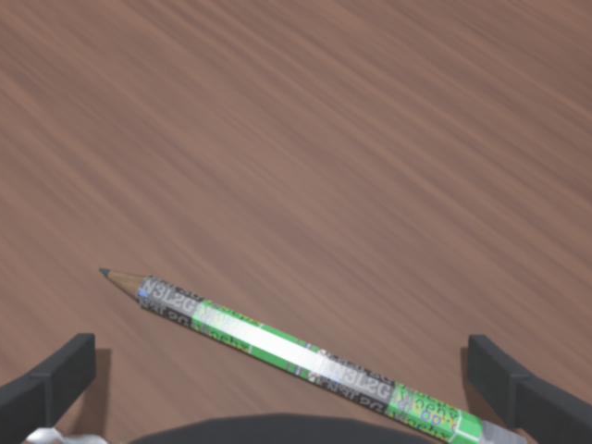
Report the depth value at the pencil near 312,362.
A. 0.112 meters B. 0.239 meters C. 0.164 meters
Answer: C.
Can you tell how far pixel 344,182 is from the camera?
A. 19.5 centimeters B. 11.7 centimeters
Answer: A.
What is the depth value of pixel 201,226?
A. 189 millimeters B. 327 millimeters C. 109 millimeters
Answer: A.
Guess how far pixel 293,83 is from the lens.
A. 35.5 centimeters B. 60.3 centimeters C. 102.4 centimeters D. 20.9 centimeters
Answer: D.
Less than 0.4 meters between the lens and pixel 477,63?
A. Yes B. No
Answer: A.
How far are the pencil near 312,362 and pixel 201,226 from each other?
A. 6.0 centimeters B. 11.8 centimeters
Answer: A.
